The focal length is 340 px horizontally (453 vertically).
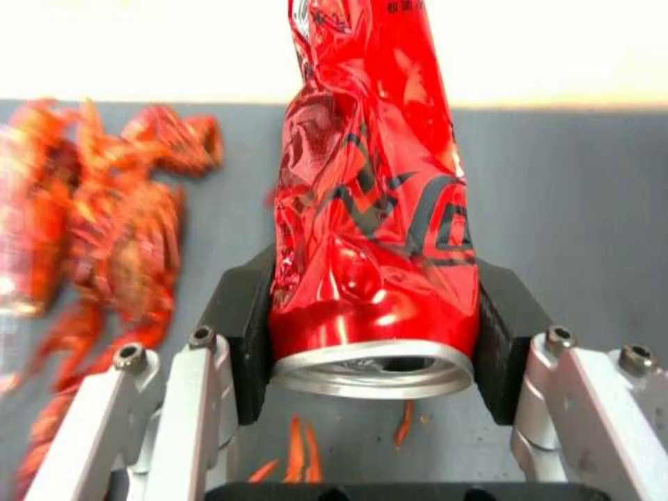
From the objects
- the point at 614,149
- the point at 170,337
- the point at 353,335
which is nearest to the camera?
the point at 353,335

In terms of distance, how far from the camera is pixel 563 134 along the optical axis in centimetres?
22.9

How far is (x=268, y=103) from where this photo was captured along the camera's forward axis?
0.268 meters

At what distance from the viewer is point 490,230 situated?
0.197 meters

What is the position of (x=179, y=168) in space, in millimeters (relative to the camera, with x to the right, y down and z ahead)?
(-106, -42, 226)

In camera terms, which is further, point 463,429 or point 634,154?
point 634,154

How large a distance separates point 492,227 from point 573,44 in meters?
0.180

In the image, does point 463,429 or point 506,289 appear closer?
point 506,289

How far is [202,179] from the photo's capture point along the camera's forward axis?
232mm

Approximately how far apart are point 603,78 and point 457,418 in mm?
241

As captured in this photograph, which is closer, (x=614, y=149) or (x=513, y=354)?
(x=513, y=354)

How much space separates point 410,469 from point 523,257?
107 millimetres

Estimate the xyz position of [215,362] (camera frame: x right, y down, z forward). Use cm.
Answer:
(-3.0, 2.1, 8.4)

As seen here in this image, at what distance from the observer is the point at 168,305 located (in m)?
0.190

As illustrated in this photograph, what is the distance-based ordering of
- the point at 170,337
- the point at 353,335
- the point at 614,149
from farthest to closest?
the point at 614,149 → the point at 170,337 → the point at 353,335

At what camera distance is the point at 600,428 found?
0.066 metres

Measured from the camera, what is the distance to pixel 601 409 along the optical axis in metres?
0.067

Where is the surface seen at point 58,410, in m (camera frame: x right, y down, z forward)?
(-0.126, 0.054, 0.151)

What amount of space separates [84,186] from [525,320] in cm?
23.9

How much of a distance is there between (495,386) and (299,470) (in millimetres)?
93

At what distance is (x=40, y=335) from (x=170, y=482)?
170 mm

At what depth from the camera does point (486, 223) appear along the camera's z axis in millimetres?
200

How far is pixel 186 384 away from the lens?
72mm
